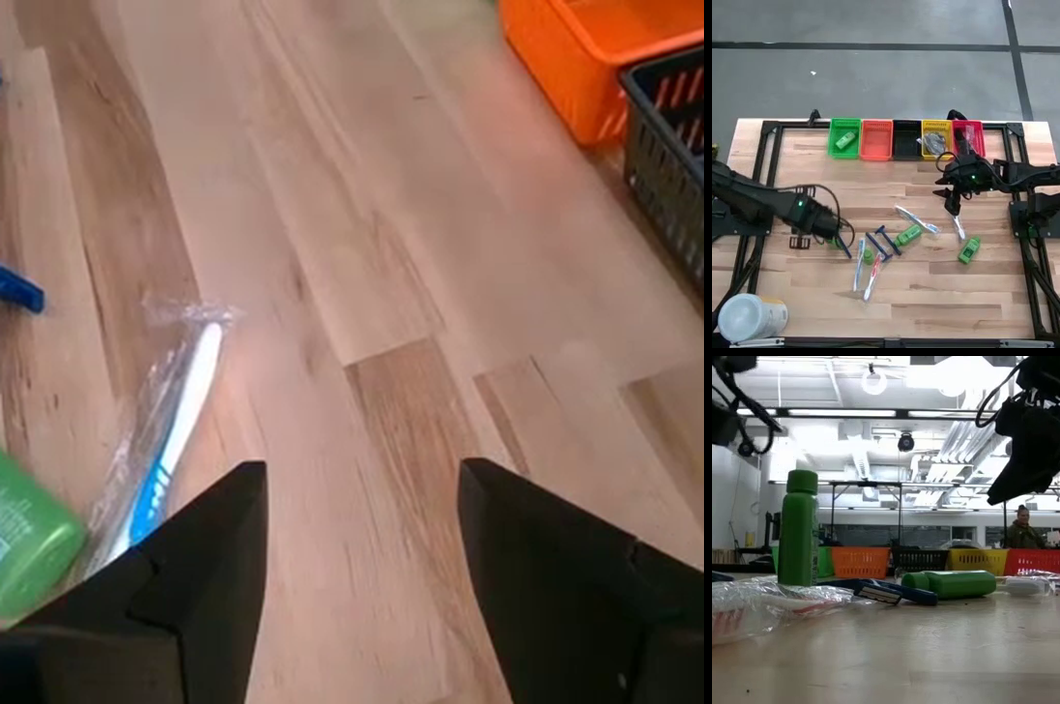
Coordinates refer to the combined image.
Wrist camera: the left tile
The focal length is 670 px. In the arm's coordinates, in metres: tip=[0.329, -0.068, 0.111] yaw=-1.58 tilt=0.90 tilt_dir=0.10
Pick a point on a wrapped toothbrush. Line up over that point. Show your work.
Wrapped toothbrush: at (163, 419)
Spot straight below the gripper: (393, 615)
Gap right in the image ≈ -0.082 m
Gap up in the image ≈ 0.070 m
Image right, in the arm's axes = (cos(yaw), sin(yaw)) = (cos(-1.58), sin(-1.58)) = (-0.009, -1.000)
Image up, in the arm's axes = (-sin(yaw), cos(yaw)) = (1.000, -0.009)
Move = gap right × image right + gap up × image up = -0.082 × (-0.009, -1.000) + 0.070 × (1.000, -0.009) = (0.071, 0.081) m
Target = tip + move = (0.329, -0.068) + (0.071, 0.081) = (0.400, 0.013) m
Length of the move = √(0.071² + 0.081²) = 0.108 m
Already lined up (within 0.02 m)? 0.108 ≥ 0.02, so no
